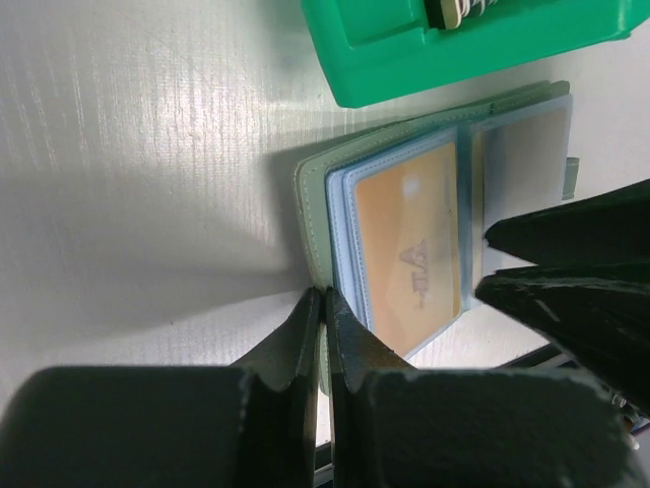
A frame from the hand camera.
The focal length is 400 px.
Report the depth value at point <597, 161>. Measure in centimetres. The depth is 23.9 cm.
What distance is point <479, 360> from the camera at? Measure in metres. Close to 0.238 m.
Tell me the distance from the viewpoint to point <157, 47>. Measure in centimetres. 10.5 cm.
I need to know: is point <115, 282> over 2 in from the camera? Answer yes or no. yes
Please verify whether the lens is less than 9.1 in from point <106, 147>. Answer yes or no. yes
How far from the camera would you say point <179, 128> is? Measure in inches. Its depth is about 4.5 in.
